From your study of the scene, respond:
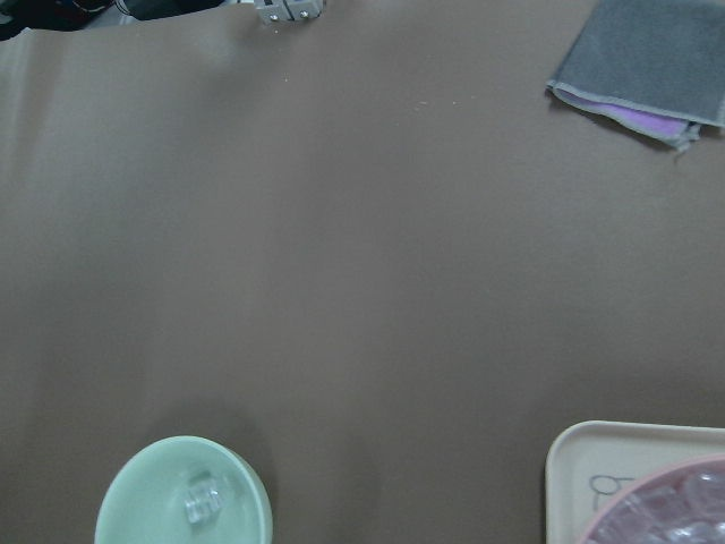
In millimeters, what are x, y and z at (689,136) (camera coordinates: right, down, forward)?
(251, -103, 403)

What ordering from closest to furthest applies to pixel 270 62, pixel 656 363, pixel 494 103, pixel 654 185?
pixel 656 363 → pixel 654 185 → pixel 494 103 → pixel 270 62

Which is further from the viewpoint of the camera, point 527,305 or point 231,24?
point 231,24

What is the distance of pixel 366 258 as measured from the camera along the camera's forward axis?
0.446 m

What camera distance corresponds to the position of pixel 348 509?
0.393 m

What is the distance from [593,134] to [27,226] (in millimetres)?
563

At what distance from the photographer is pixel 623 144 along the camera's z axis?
0.418 m

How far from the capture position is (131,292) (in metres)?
0.497

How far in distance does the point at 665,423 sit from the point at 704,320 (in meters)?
0.078

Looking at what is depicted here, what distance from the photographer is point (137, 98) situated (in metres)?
0.567

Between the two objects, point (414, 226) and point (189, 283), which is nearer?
point (414, 226)

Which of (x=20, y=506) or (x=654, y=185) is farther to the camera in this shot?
(x=20, y=506)

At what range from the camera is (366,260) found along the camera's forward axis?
0.446 m

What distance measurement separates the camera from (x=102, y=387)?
0.476 meters

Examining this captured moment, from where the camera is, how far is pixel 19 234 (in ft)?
1.820

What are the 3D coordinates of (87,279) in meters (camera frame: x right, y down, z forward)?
(-0.272, 0.009, 0.515)

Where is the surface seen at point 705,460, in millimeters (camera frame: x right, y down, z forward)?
(181, 101, 276)

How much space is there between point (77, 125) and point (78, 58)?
94 mm

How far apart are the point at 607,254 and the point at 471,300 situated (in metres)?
0.107

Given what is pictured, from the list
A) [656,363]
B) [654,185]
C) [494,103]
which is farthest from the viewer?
[494,103]

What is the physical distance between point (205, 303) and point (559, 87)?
1.168 ft

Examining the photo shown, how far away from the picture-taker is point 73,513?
449 millimetres

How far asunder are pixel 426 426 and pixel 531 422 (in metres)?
0.076
